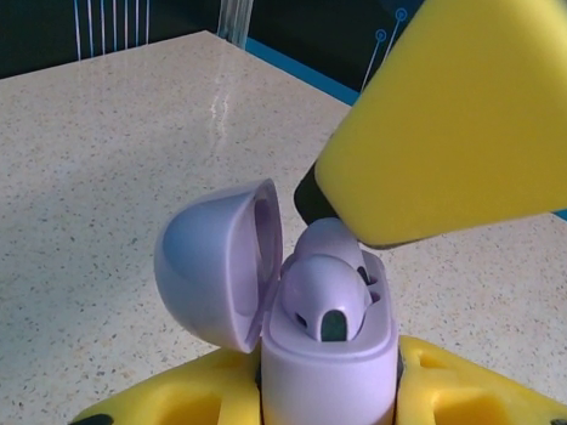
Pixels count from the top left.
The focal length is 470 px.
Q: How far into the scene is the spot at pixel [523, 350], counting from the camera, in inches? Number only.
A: 16
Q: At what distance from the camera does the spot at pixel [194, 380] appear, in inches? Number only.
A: 3
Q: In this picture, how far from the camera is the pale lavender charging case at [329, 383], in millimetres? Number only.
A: 61
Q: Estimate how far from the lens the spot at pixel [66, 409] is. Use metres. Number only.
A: 0.30
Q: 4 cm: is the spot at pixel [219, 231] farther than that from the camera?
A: yes
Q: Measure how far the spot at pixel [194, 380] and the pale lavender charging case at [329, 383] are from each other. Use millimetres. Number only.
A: 22
